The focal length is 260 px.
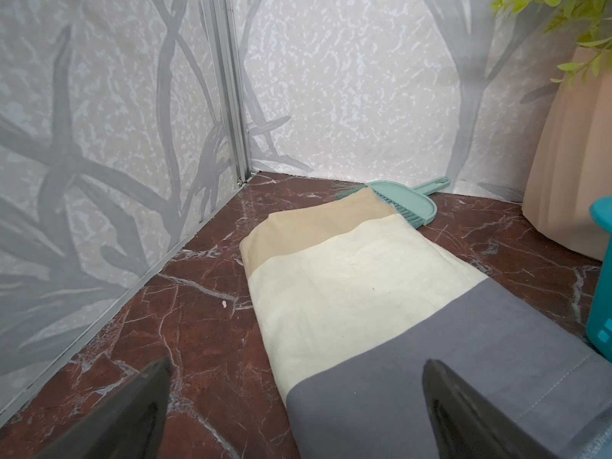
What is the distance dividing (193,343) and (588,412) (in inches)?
10.79

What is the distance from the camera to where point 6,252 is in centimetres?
21.4

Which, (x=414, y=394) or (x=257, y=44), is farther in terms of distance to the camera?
(x=257, y=44)

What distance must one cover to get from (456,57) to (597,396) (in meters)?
0.38

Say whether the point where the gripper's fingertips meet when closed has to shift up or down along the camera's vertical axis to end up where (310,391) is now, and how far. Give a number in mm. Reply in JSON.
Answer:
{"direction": "down", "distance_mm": 51}

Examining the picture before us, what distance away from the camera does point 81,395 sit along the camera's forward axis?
0.19 m

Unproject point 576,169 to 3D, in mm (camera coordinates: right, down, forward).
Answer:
(275, -58, 275)

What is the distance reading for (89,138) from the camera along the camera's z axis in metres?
0.26

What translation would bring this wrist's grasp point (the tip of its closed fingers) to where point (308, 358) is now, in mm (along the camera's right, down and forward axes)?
(6, 39, 93)

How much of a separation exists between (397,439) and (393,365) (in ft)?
0.14

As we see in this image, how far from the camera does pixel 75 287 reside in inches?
10.61

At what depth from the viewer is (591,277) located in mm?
279

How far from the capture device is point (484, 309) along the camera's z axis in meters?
0.22

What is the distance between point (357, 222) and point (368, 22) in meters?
0.28

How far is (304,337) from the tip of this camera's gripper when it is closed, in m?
0.11

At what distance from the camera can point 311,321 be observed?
209mm

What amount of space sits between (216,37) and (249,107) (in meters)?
0.11

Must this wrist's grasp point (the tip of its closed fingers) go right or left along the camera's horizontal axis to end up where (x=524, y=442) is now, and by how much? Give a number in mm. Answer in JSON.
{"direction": "right", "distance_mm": 54}

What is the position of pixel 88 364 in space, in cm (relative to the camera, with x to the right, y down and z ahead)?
(-18.2, 10.5, 20.6)

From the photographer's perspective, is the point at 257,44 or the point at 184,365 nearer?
the point at 184,365

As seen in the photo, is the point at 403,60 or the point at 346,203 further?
the point at 403,60

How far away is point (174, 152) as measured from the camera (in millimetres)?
373

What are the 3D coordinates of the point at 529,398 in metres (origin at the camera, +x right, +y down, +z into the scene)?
(0.139, 0.099, 0.168)

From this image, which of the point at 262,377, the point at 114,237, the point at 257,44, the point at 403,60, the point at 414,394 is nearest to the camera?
the point at 414,394

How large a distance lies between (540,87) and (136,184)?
55.1 centimetres

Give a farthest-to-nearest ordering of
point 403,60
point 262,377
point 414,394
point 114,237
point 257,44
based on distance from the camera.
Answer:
1. point 257,44
2. point 403,60
3. point 114,237
4. point 262,377
5. point 414,394

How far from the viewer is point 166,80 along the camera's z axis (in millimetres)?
341
